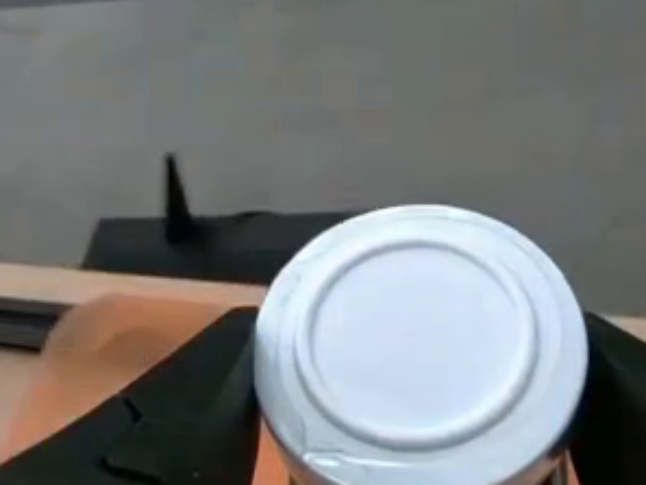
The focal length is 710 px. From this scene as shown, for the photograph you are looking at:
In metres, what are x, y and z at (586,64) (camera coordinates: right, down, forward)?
(0.569, -0.385, 1.494)

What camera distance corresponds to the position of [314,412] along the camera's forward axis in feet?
0.29

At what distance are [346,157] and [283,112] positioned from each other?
0.24m

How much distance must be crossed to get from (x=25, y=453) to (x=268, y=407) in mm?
34

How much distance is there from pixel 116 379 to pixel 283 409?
0.639 ft

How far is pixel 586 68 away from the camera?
4.875 ft

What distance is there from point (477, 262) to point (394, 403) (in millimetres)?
23

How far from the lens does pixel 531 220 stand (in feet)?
4.32

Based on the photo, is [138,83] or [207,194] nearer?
[207,194]

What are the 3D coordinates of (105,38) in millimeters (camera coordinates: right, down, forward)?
(-620, -585, 2017)

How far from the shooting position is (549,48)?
1549mm

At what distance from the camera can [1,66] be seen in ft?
6.77

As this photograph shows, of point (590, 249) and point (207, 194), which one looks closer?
point (590, 249)

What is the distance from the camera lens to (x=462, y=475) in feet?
0.27

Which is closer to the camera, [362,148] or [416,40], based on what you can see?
[362,148]

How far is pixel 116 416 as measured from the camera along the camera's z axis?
0.07 metres

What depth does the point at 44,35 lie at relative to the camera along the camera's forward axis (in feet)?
6.87

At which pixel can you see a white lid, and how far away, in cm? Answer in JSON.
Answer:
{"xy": [420, 346], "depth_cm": 9.1}
